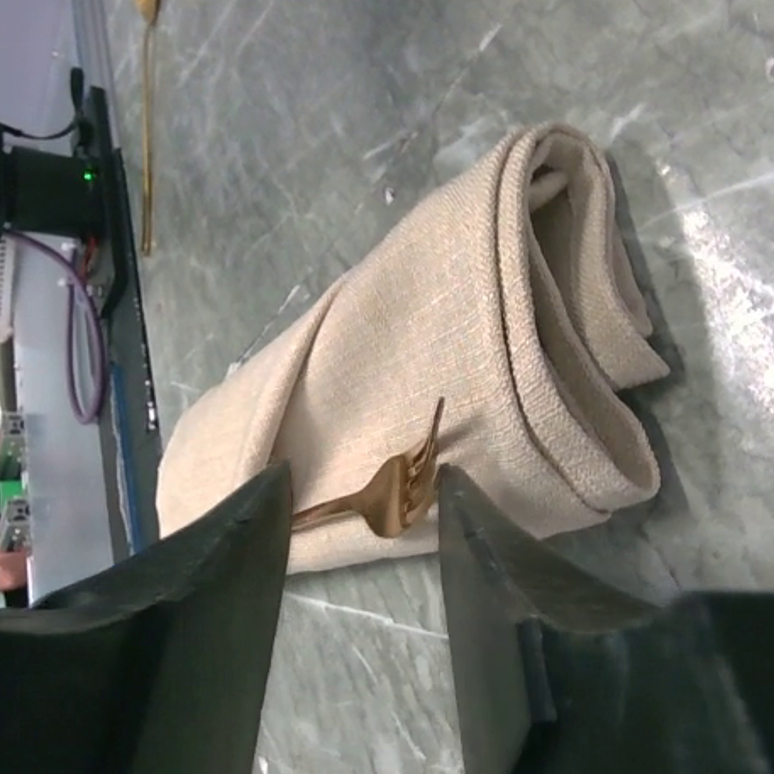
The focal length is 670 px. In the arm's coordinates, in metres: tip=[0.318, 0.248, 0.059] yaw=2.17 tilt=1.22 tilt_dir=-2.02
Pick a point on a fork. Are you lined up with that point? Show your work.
Fork: at (393, 502)
Where the gripper would land if lowered vertically: (506, 475)
Offset right in the image ≈ -0.018 m
Offset up in the image ≈ -0.007 m
Image right, in the arm's axes = (cos(yaw), sin(yaw)) = (cos(2.17), sin(2.17)) = (-0.564, 0.826)
Image up, in the arm's axes = (-sin(yaw), cos(yaw)) = (-0.826, -0.564)
Move = offset right × image right + offset up × image up = -0.018 × (-0.564, 0.826) + (-0.007) × (-0.826, -0.564) = (0.016, -0.011) m
Target = tip + move = (0.318, 0.248) + (0.016, -0.011) = (0.334, 0.237) m
Distance to move = √(0.016² + (-0.011)²) = 0.019 m
Lined up (within 0.02 m)? 0.019 < 0.02, so yes
